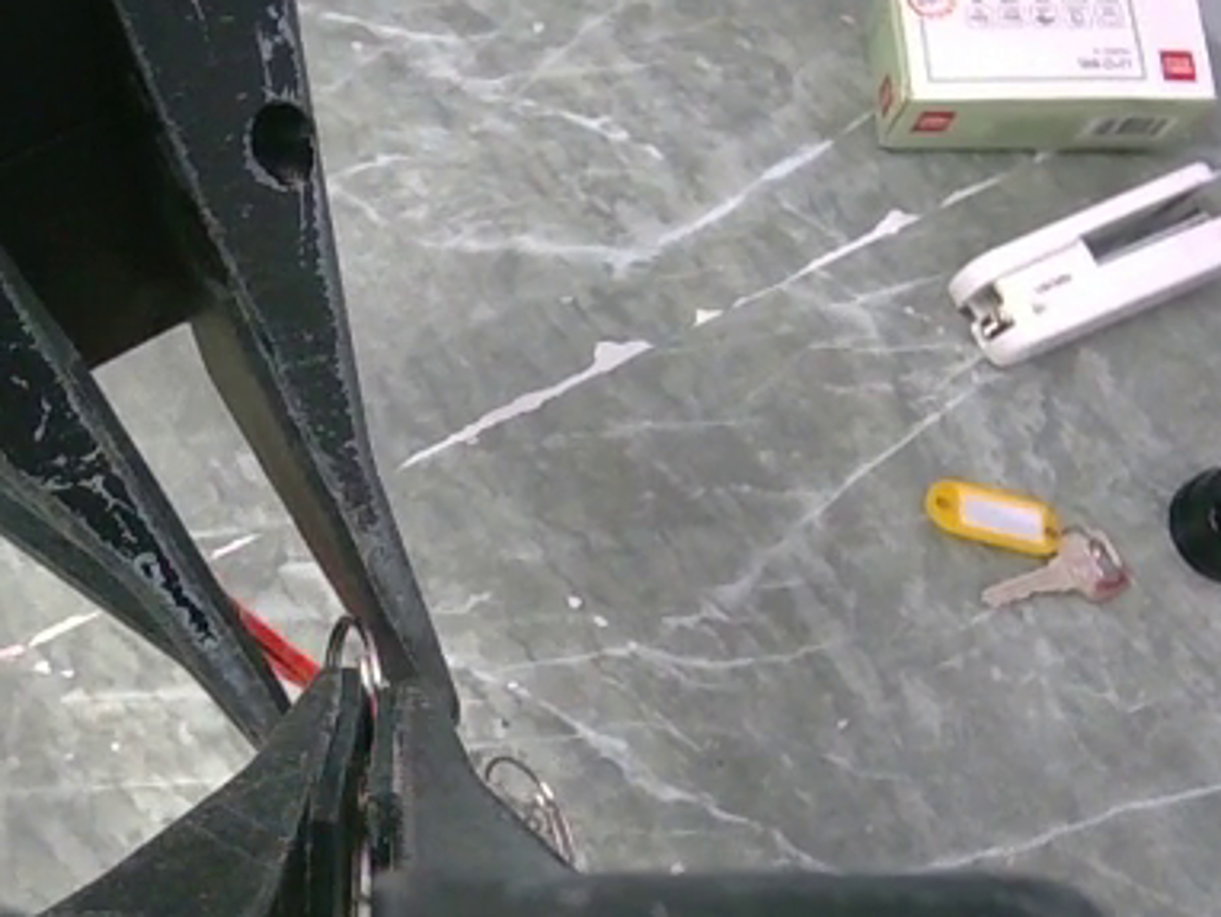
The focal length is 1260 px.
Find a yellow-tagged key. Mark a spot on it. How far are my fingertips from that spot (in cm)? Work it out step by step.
Where the fingertips would meet: pixel (400, 686), depth ≈ 14.9 cm
Yellow-tagged key: pixel (995, 519), depth ≈ 43.2 cm
Ahead = object depth − fingertip depth = 43.2 − 14.9 = 28.3 cm
Right of the fingertips ≈ 19.9 cm
Down from the fingertips ≈ -2.5 cm
Total distance = √(ahead² + right² + down²) = √(28.3² + 19.9² + (-2.5)²) = 34.7 cm
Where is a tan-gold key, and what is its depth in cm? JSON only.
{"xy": [1088, 570], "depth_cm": 43.3}
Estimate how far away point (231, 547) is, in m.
0.42
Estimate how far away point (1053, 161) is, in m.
0.48
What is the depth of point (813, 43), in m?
0.49
